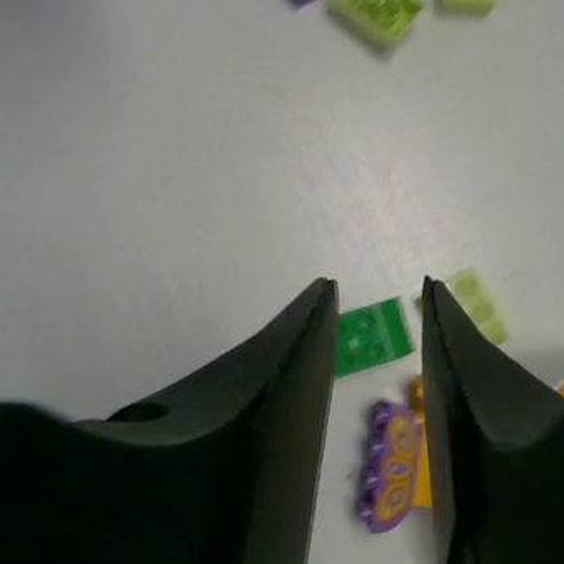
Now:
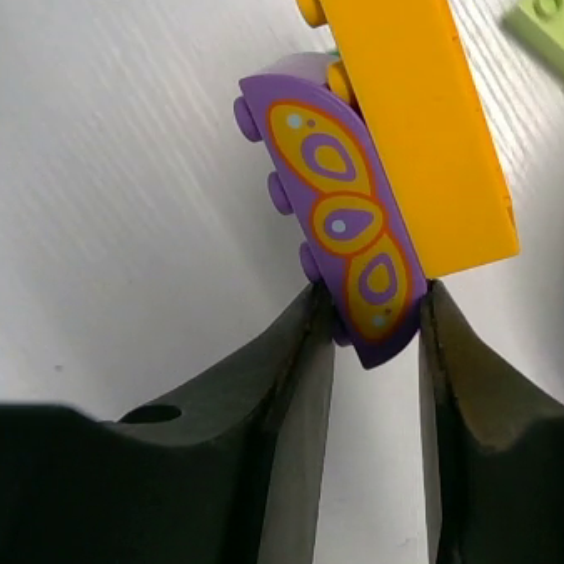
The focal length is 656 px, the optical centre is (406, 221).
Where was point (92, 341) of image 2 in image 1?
hidden
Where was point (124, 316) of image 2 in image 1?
hidden
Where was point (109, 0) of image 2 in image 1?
[179, 263]
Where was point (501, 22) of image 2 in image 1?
[416, 309]
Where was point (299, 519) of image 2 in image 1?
on the gripper
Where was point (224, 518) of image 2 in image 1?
on the gripper
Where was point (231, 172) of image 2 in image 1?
hidden
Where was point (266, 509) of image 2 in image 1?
on the gripper
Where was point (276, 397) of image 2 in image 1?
on the gripper
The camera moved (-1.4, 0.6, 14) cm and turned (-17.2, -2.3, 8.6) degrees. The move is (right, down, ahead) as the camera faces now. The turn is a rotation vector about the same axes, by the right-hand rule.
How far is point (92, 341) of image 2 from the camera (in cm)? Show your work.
In image 1: hidden, so can't triangulate
Depth by eye ~ 22.8 cm
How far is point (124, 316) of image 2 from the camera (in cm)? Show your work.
In image 1: hidden, so can't triangulate
Depth by eye ~ 22.9 cm
